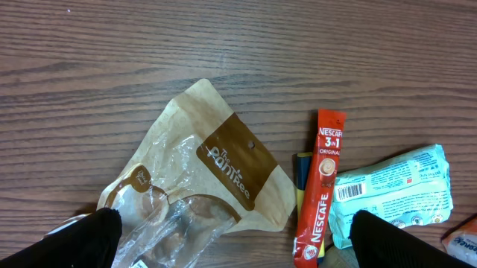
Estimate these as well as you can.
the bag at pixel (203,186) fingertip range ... 0.115 m
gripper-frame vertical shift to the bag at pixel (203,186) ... 0.056 m down
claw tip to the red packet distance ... 0.153 m
